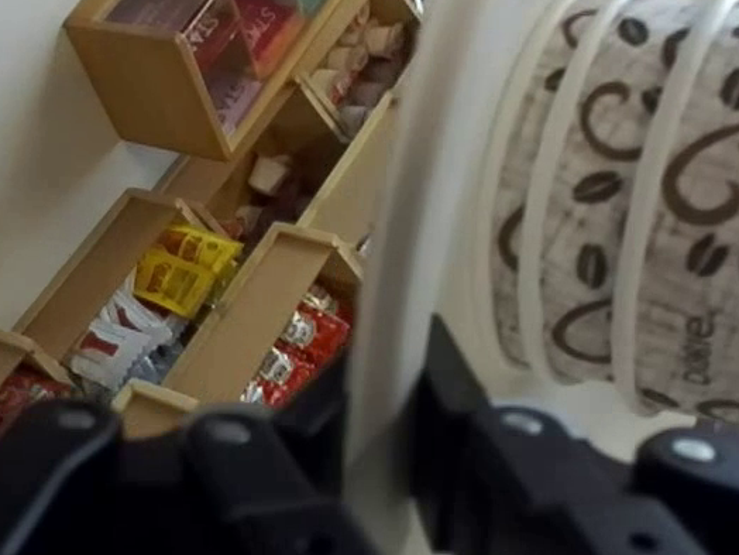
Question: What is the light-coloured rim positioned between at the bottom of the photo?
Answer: The black gripper fingers

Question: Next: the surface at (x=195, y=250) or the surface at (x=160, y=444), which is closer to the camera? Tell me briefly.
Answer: I'd say the surface at (x=160, y=444).

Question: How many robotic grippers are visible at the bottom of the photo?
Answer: One gripper

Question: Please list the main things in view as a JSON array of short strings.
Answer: ["stacked paper cups with a coffee-bean pattern", "black gripper fingers", "wooden organiser with compartments", "yellow packets", "red packets", "white packets", "small creamer-like tubs"]

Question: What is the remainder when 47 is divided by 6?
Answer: The remainder is 5.

